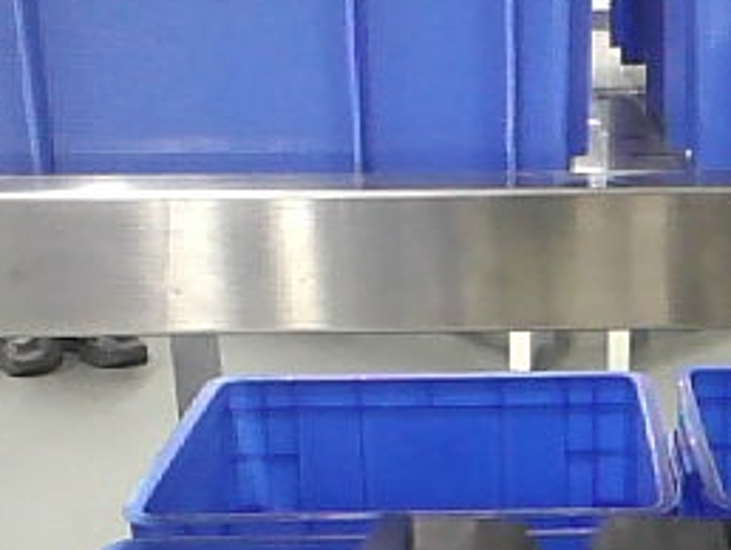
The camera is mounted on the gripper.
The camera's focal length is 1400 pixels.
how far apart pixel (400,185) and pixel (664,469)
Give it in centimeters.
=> About 68 cm.
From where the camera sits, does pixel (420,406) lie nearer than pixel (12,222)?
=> No.
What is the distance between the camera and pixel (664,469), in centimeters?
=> About 117 cm.
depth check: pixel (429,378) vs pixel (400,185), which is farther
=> Pixel (429,378).
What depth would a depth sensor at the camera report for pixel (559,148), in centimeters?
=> About 60 cm.
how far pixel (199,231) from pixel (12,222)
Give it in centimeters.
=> About 7 cm.
